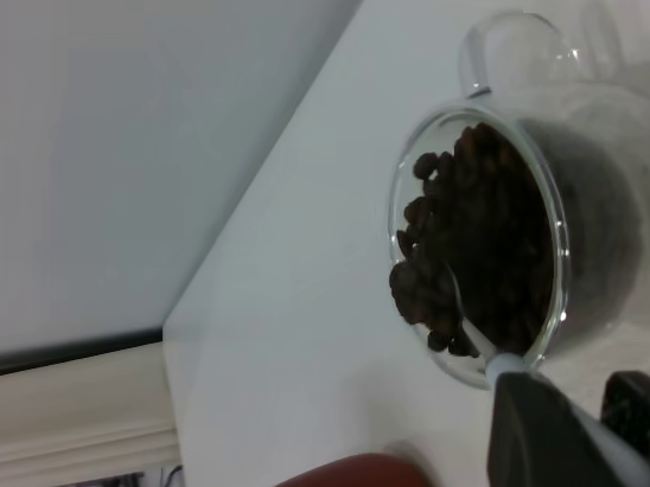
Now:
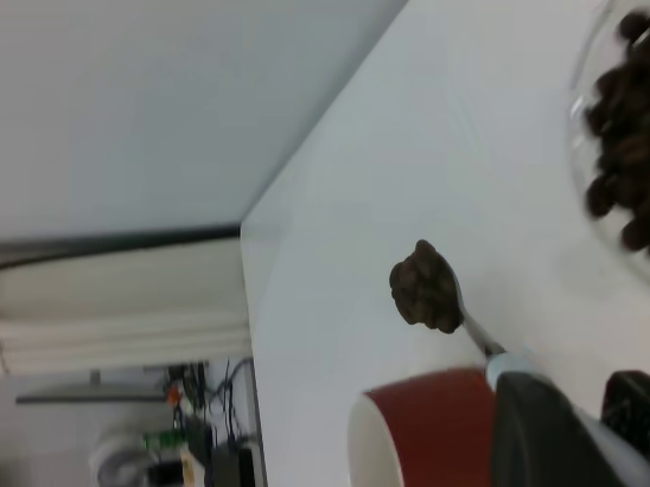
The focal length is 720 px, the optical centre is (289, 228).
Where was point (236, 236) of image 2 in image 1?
[159, 340]
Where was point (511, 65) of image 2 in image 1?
[373, 181]
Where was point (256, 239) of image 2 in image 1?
[180, 340]
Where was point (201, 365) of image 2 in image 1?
[134, 479]
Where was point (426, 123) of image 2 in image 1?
[314, 230]
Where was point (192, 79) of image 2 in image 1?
[100, 200]
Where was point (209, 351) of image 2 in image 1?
[137, 462]
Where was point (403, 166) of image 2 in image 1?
[299, 269]
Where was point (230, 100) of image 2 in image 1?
[139, 215]
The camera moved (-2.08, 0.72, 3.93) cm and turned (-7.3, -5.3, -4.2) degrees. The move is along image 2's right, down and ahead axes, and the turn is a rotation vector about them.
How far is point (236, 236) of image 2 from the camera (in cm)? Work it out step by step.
Match in image 1: (159, 340)
Lens distortion: small
Without the rotation = (159, 340) rotated by (7.3, 5.3, 4.2) degrees = (224, 239)
Shift in x = 224 - 236 = -12 px
Pixels from centre = 224 - 289 = -65 px
Depth = (focal length * move right - pixels from centre * move ahead) / shift = (720 * (-2.08) - (-65) * 3.93) / (-12) = (-1497.6 - (-255.45)) / (-12) = -1242.15 / (-12) = 103.5 cm
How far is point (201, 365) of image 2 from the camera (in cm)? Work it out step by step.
Match in image 1: (134, 479)
Lens distortion: small
Without the rotation = (134, 479) rotated by (7.3, 5.3, 4.2) degrees = (193, 368)
Shift in x = 193 - 201 = -8 px, too small to triangulate
Estimated depth ≈ 188.2 cm
